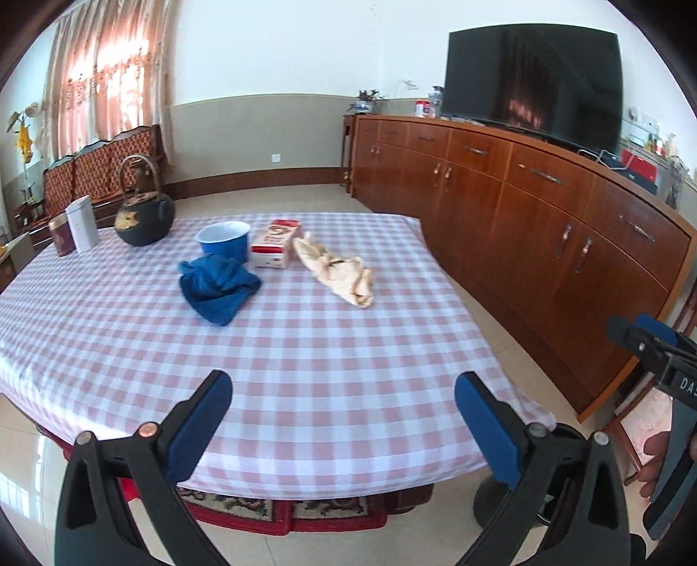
distance camera the spot at pixel (304, 98)
A) 18.610 meters
B) 4.253 meters
C) 2.033 meters
D) 8.896 meters
C
i need the depth for the spot at pixel (258, 275)
A) 0.366 meters
B) 0.623 meters
A
closest to cam between the spot at pixel (213, 172) and the spot at pixel (465, 268)?
A) the spot at pixel (465, 268)
B) the spot at pixel (213, 172)
A
In terms of distance to the camera, which is greater: the spot at pixel (162, 407) or the spot at pixel (399, 112)?
A) the spot at pixel (162, 407)
B) the spot at pixel (399, 112)
B
Work out how far the spot at pixel (500, 207) is from the camera's viewpoint.
A) 0.892 meters
B) 1.268 meters
A
